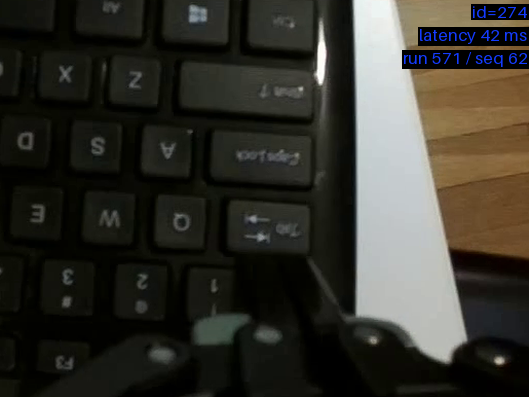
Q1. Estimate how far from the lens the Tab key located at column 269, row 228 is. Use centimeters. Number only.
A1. 20.3

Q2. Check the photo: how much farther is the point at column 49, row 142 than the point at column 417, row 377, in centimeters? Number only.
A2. 7.5

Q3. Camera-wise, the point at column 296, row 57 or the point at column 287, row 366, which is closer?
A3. point at column 287, row 366

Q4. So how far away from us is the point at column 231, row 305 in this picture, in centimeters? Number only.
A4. 19.7

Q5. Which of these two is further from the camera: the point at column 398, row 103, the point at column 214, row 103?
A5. point at column 398, row 103

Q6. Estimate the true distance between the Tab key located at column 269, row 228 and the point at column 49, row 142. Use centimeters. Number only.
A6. 6.3

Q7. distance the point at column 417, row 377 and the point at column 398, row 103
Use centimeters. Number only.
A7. 13.5

